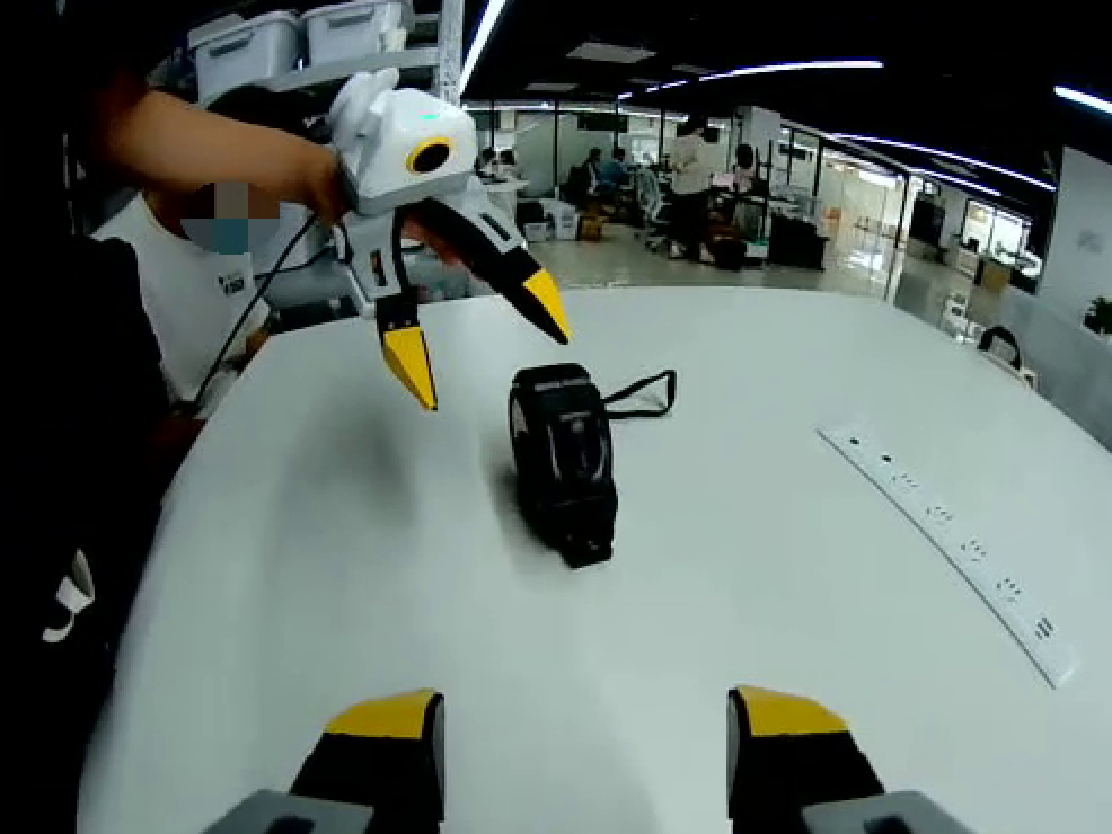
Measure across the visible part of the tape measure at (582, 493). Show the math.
Actual size: about 9.6 cm
Edge pixels: (576, 566), (593, 387)
Apparent size = sqrt((593 - 576)^2 + (566 - 387)^2) = 180 px
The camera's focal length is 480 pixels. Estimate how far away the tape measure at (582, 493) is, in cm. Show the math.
Depth = focal length * actual size / apparent size = 480 * 9.6 / 180 = 25.6 cm
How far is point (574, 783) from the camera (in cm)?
16.0
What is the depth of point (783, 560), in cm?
26.3
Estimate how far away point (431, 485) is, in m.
0.309
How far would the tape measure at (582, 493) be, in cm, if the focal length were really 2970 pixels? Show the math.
Depth = focal length * actual size / apparent size = 2970 * 9.6 / 180 = 158.4 cm
